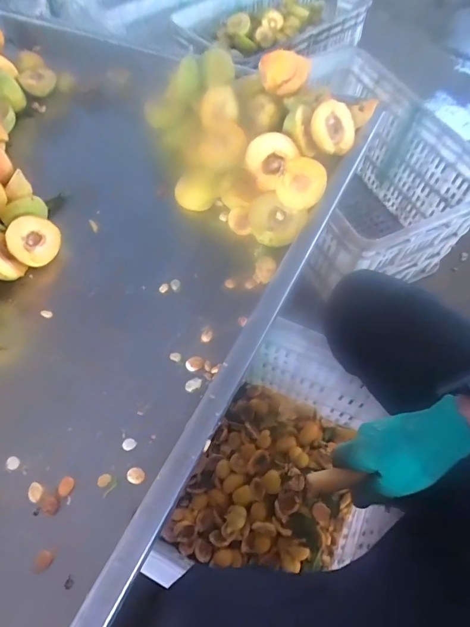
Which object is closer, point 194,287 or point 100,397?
point 100,397

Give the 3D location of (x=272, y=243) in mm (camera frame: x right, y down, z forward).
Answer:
(45, -85, 464)

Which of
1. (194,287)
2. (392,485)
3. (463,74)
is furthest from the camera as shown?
(463,74)

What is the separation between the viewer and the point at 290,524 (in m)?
0.626

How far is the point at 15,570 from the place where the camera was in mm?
315

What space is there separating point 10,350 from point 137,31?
1.064 m

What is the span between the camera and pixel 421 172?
2.935 ft

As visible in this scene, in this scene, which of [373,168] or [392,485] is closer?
[392,485]

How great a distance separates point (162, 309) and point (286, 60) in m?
0.334

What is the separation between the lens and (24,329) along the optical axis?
436 millimetres

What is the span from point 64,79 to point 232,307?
0.526 metres

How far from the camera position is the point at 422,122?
2.687ft

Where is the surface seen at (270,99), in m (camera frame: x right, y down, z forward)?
(0.045, -0.274, 0.495)

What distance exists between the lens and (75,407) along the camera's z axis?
38.2 cm

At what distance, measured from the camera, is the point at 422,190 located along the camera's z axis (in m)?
0.907

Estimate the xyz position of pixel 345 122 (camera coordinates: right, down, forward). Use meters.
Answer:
(0.137, -0.237, 0.478)

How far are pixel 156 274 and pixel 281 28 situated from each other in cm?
97.0

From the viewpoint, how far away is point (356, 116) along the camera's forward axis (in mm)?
493

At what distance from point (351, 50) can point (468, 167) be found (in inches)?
14.02

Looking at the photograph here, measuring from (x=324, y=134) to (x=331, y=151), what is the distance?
2.2 cm

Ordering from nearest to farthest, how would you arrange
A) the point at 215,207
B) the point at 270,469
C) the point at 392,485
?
1. the point at 392,485
2. the point at 215,207
3. the point at 270,469

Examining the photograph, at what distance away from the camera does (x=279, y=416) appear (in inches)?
28.32

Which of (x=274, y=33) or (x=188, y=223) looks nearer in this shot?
(x=188, y=223)
